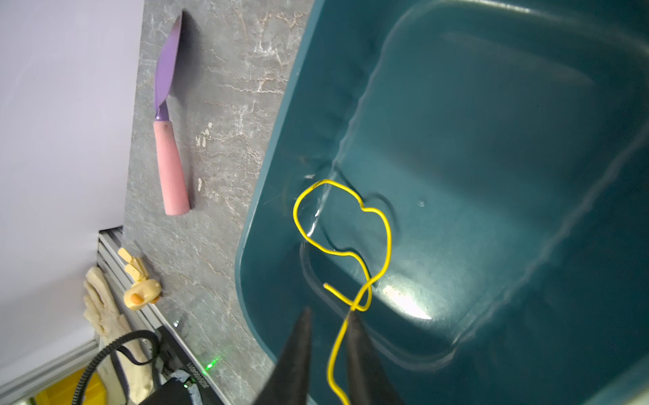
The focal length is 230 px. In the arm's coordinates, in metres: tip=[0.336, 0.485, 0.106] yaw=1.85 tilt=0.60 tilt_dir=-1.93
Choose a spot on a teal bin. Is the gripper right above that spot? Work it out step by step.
Teal bin: at (472, 110)
Going straight down, the gripper lands at: (381, 252)
Gap right in the picture ≈ 0.052 m
Gap up in the picture ≈ 0.090 m
Picture right, in the arm's axes = (cos(yaw), sin(yaw)) = (cos(1.85), sin(1.85)) = (-0.276, 0.961)
Picture up, in the arm's axes = (-sin(yaw), cos(yaw)) = (-0.961, -0.276)
Move = gap right × picture right + gap up × picture up = 0.052 × (-0.276, 0.961) + 0.090 × (-0.961, -0.276) = (-0.101, 0.025) m
New position = tip + move = (0.336, 0.485) + (-0.101, 0.025) = (0.235, 0.510) m
Length of the move = √((-0.101)² + 0.025²) = 0.104 m
Lined up (within 0.02 m)? 0.104 ≥ 0.02, so no
